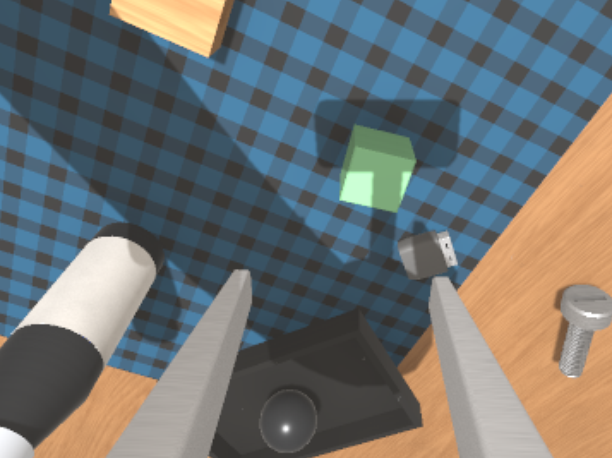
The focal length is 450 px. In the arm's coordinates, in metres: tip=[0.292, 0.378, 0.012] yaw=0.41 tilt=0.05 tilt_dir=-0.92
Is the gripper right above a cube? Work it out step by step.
Cube: pixel (376, 168)
Where the gripper would land: (343, 156)
Offset right in the picture ≈ 0.016 m
Offset up in the picture ≈ 0.009 m (as if seen from straight overhead; perspective puts the point's pixel below the landing spot)
Picture right, in the arm's axes = (cos(yaw), sin(yaw)) = (cos(0.41), sin(0.41)) = (0.917, 0.399)
Picture up, in the arm's axes = (-sin(yaw), cos(yaw)) = (-0.399, 0.917)
Move = offset right * picture right + offset up * picture up = 0.016 * (0.917, 0.399) + 0.009 * (-0.399, 0.917) = (0.011, 0.015) m
Target = tip + move = (0.292, 0.378) + (0.011, 0.015) = (0.303, 0.393) m
Length of the move = sqrt(0.011^2 + 0.015^2) = 0.019 m
Lined up (within 0.02 m)? 0.019 < 0.02, so yes
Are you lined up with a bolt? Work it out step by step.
Bolt: pixel (583, 318)
Where the gripper would land: (343, 156)
Offset right in the picture ≈ 0.153 m
Offset up in the picture ≈ -0.092 m
Picture right, in the arm's axes = (cos(yaw), sin(yaw)) = (cos(0.41), sin(0.41)) = (0.917, 0.399)
Picture up, in the arm's axes = (-sin(yaw), cos(yaw)) = (-0.399, 0.917)
Move = offset right * picture right + offset up * picture up = 0.153 * (0.917, 0.399) + (-0.092) * (-0.399, 0.917) = (0.177, -0.023) m
Target = tip + move = (0.292, 0.378) + (0.177, -0.023) = (0.469, 0.355) m
Length of the move = sqrt(0.177^2 + (-0.023)^2) = 0.178 m
Lined up (within 0.02 m)? 0.178 >= 0.02, so no
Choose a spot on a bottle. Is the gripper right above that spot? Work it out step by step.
Bottle: pixel (48, 364)
Where the gripper would land: (343, 156)
Offset right in the picture ≈ -0.124 m
Offset up in the picture ≈ -0.054 m
Picture right, in the arm's axes = (cos(yaw), sin(yaw)) = (cos(0.41), sin(0.41)) = (0.917, 0.399)
Picture up, in the arm's axes = (-sin(yaw), cos(yaw)) = (-0.399, 0.917)
Move = offset right * picture right + offset up * picture up = -0.124 * (0.917, 0.399) + (-0.054) * (-0.399, 0.917) = (-0.092, -0.099) m
Target = tip + move = (0.292, 0.378) + (-0.092, -0.099) = (0.200, 0.279) m
Length of the move = sqrt((-0.092)^2 + (-0.099)^2) = 0.135 m
Lined up (within 0.02 m)? 0.135 >= 0.02, so no
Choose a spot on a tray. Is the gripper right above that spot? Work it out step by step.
Tray: pixel (321, 378)
Where the gripper would land: (343, 156)
Offset right in the picture ≈ -0.011 m
Offset up in the picture ≈ -0.187 m
Picture right, in the arm's axes = (cos(yaw), sin(yaw)) = (cos(0.41), sin(0.41)) = (0.917, 0.399)
Picture up, in the arm's axes = (-sin(yaw), cos(yaw)) = (-0.399, 0.917)
Move = offset right * picture right + offset up * picture up = -0.011 * (0.917, 0.399) + (-0.187) * (-0.399, 0.917) = (0.065, -0.176) m
Target = tip + move = (0.292, 0.378) + (0.065, -0.176) = (0.357, 0.202) m
Length of the move = sqrt(0.065^2 + (-0.176)^2) = 0.188 m
Lined up (within 0.02 m)? 0.188 >= 0.02, so no
